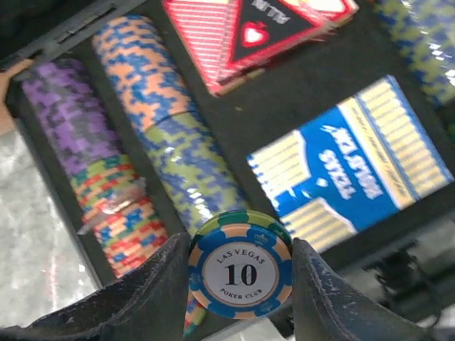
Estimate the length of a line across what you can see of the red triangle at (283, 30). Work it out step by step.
True span ≈ 4.7 cm
Opposite edges: (232, 22), (315, 35)
Apparent span = √((315 − 232)² + (35 − 22)²) = 84 px
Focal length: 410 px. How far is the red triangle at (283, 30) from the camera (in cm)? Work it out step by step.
Distance from the camera = focal length × true span ÷ apparent span = 410 × 4.7 ÷ 84 = 22.9 cm
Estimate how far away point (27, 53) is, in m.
0.26
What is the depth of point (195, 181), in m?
0.23
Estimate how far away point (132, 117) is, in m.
0.24
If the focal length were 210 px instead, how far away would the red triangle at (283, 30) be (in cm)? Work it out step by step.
Distance from the camera = focal length × true span ÷ apparent span = 210 × 4.7 ÷ 84 = 11.8 cm
